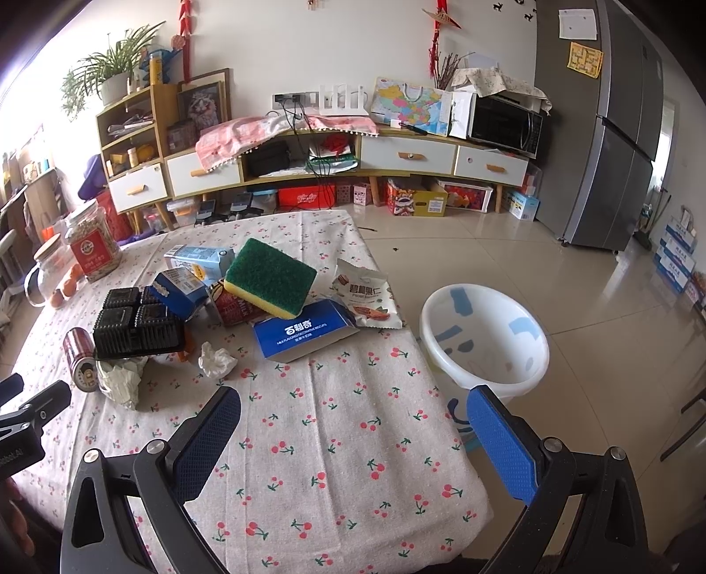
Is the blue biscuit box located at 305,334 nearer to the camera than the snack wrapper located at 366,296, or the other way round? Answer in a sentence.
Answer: The nearer to the camera, of the snack wrapper located at 366,296 and the blue biscuit box located at 305,334, is the blue biscuit box.
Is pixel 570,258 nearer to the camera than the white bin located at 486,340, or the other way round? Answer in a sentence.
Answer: The nearer to the camera, of the white bin located at 486,340 and pixel 570,258, is the white bin located at 486,340.
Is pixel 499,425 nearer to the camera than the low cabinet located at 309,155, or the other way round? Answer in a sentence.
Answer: The nearer to the camera, of the low cabinet located at 309,155 and pixel 499,425, is pixel 499,425.
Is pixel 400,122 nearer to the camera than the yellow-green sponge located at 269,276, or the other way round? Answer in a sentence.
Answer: The nearer to the camera, of the yellow-green sponge located at 269,276 and pixel 400,122, is the yellow-green sponge located at 269,276.
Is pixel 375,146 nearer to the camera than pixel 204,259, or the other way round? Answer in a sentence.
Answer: The nearer to the camera, of pixel 204,259 and pixel 375,146, is pixel 204,259.
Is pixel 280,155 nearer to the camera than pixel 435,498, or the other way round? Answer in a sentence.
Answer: The nearer to the camera, of pixel 435,498 and pixel 280,155, is pixel 435,498.
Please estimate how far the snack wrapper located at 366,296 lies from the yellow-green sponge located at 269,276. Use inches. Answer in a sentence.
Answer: The distance of the snack wrapper located at 366,296 from the yellow-green sponge located at 269,276 is about 5.0 inches.
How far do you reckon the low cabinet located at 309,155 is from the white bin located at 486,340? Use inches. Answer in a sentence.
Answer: Taking depth into account, the low cabinet located at 309,155 and the white bin located at 486,340 are 44.3 inches apart.
